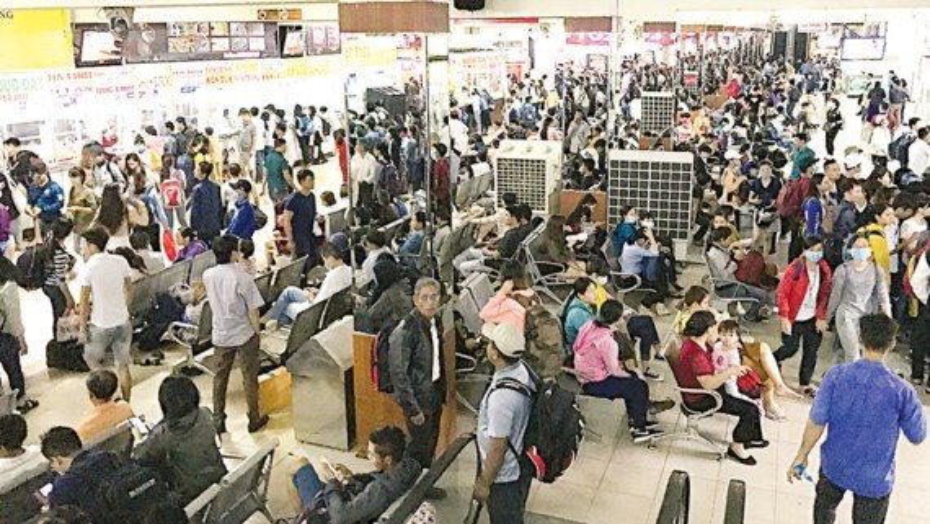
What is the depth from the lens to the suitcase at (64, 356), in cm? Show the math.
Edges: (46, 363), (86, 363)
Real span across the line of sight ≈ 33.8 cm
Span in pixels = 86 − 46 = 40 px
Focal length ≈ 910 px
Depth = focal length × real span ÷ span in pixels = 910 × 33.8 ÷ 40 = 768.9 cm
